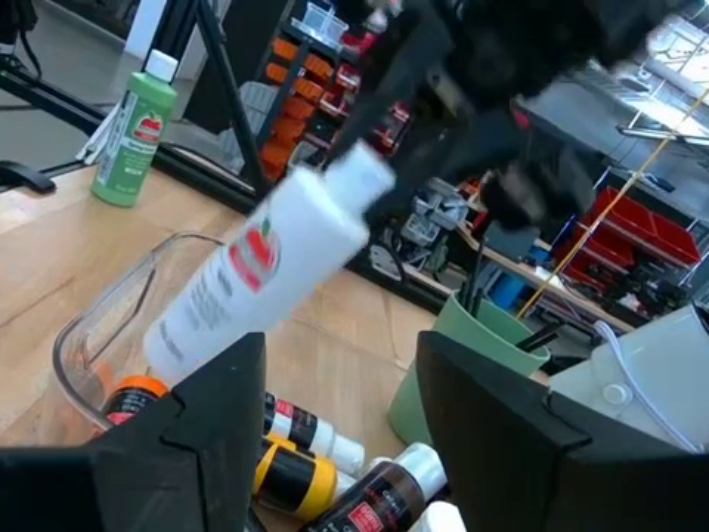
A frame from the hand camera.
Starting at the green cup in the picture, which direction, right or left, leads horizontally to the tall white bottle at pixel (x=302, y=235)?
left

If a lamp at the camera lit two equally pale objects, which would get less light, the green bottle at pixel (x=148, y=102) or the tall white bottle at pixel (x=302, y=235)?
the green bottle

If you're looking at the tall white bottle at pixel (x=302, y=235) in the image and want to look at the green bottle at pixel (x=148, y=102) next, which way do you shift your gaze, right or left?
left

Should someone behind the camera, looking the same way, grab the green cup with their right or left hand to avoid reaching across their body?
right

